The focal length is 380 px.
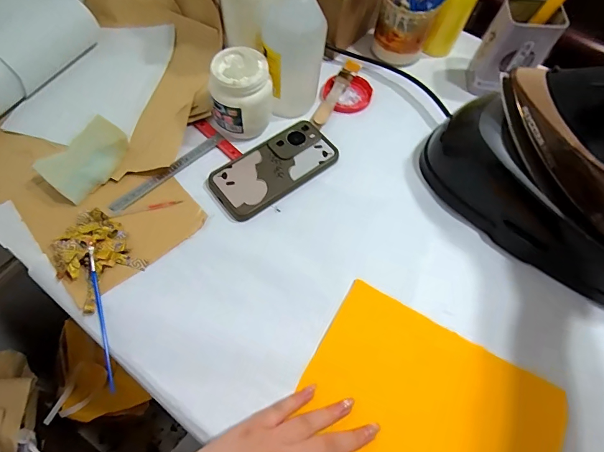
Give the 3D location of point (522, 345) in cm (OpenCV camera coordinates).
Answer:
(22.6, 12.3, 40.4)

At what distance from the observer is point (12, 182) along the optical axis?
447 mm

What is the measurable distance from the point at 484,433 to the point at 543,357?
0.104 meters

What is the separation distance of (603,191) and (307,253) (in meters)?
0.299

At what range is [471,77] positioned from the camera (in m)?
0.581

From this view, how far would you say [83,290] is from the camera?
0.388m

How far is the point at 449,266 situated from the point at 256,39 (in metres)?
0.364

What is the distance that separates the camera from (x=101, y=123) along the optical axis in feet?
1.432

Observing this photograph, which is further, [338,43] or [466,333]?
[338,43]

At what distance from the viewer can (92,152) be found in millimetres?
438

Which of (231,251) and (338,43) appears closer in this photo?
(231,251)

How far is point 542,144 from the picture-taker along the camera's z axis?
392 mm

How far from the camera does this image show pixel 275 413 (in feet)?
1.128

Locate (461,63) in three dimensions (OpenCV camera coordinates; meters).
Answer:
(0.249, -0.257, 0.611)

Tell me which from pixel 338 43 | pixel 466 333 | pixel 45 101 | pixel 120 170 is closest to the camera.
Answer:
pixel 466 333

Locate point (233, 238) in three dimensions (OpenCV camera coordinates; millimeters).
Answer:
(-81, 14, 439)

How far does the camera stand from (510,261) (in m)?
0.447

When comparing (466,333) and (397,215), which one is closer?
(466,333)

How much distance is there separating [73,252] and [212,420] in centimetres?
22.6

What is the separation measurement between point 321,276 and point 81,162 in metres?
0.314

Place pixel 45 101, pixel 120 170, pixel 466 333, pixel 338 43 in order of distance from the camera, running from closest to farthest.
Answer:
1. pixel 466 333
2. pixel 120 170
3. pixel 45 101
4. pixel 338 43

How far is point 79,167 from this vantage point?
0.433m
